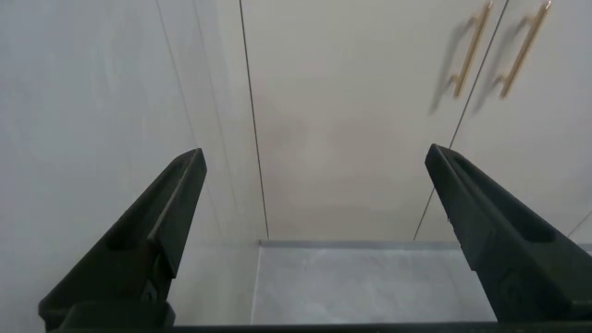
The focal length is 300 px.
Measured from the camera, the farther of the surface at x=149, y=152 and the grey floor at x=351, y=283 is the grey floor at x=351, y=283.
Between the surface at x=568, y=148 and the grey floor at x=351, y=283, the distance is 0.59 m.
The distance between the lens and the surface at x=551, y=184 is 0.67 m.
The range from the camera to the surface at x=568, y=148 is 0.60 m.
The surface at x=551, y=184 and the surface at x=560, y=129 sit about 0.16 m from each other.
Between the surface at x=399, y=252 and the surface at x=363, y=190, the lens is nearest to the surface at x=363, y=190.
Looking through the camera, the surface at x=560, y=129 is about 0.57 m away.
